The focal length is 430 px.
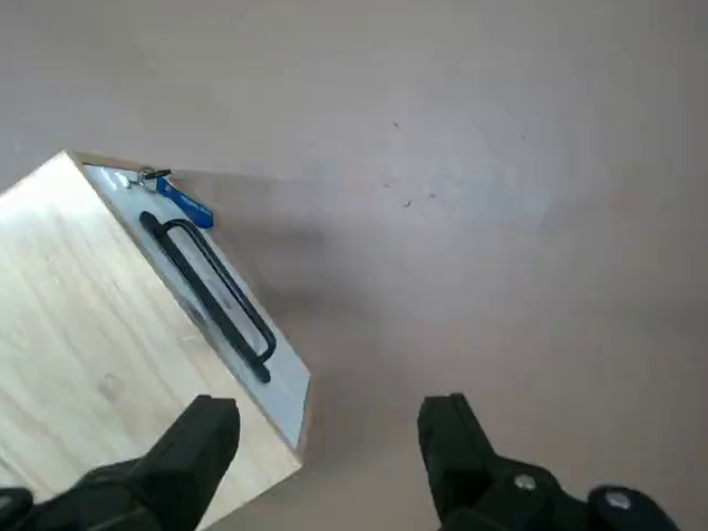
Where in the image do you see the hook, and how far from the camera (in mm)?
[148, 174], 458 mm

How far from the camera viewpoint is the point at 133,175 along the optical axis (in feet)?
1.46

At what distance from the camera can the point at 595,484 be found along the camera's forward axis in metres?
0.63

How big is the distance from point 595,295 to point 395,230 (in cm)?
29.5

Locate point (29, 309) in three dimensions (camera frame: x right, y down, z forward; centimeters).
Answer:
(-28.3, 3.8, 37.5)

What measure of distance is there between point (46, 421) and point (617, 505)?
0.46m

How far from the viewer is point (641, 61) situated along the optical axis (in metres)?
0.55

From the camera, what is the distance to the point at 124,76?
21.57 inches

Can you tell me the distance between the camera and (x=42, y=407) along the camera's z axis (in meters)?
0.39

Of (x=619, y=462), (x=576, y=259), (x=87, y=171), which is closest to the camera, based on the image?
(x=87, y=171)

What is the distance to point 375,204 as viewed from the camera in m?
0.57

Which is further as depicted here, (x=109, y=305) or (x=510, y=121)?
(x=510, y=121)

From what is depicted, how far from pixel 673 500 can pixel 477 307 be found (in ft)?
1.42

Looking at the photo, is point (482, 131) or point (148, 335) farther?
point (482, 131)

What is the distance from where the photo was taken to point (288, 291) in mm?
589

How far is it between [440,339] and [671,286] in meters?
0.33

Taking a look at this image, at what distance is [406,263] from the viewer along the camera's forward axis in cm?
58.5

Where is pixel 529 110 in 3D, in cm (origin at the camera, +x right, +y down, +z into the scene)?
(22.8, -20.1, 55.8)
